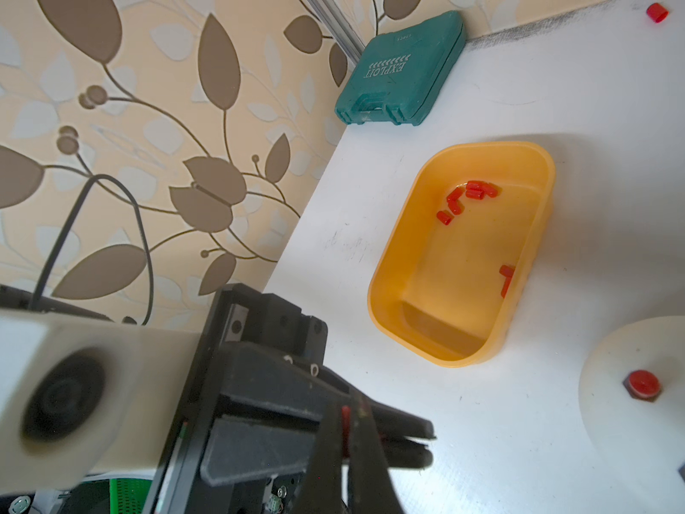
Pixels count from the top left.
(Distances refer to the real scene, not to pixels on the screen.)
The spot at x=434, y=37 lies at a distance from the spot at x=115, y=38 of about 21.3 inches.
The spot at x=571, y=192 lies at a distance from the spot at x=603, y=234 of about 2.2 inches.
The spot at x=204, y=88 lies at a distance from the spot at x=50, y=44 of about 8.6 inches.
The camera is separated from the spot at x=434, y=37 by 19.7 inches.
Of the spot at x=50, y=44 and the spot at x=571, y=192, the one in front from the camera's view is the spot at x=571, y=192.
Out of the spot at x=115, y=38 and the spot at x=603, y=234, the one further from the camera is the spot at x=115, y=38.
